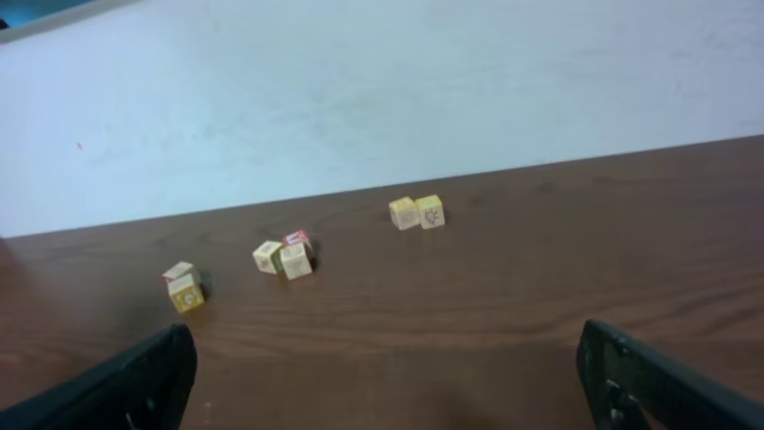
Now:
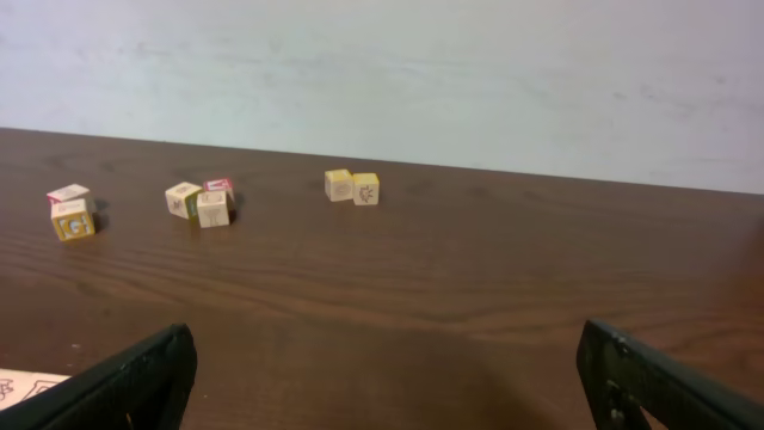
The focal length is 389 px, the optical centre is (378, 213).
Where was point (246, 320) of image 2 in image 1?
[342, 361]
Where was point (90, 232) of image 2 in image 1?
[200, 301]
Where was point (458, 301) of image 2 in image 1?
[544, 310]
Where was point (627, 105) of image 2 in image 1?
[693, 60]
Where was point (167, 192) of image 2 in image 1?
[255, 254]
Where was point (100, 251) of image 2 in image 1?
[211, 317]
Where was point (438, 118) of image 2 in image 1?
[487, 125]
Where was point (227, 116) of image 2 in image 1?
[291, 171]
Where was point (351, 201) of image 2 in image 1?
[419, 226]
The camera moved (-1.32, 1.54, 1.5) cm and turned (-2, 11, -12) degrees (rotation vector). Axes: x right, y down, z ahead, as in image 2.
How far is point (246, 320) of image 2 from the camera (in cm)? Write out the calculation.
In image 1: (342, 361)
Lens distortion: small
With the camera's turn undone = (342, 361) rotated by (2, -11, 12) degrees = (236, 333)
Disparity in y = 333 - 320 = 13 px
Pixels from centre = 333 - 213 = 120 px
Depth = (focal length · move down - pixels from centre · move ahead) / disparity = (389 · 1.54 - 120 · 1.5) / 13 = (599.06 - 180) / 13 = 419.06 / 13 = 32.2 cm
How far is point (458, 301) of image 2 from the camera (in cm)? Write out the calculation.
In image 1: (544, 310)
Lens distortion: small
With the camera's turn undone = (544, 310) rotated by (2, -11, 12) degrees = (441, 314)
Disparity in x = 441 - 458 = -17 px
Pixels from centre = 441 - 378 = 63 px
Depth = (focal length · move right - pixels from centre · move ahead) / disparity = (389 · (-1.32) - 63 · 1.5) / (-17) = (-513.48 - 94.5) / (-17) = -607.98 / (-17) = 35.8 cm
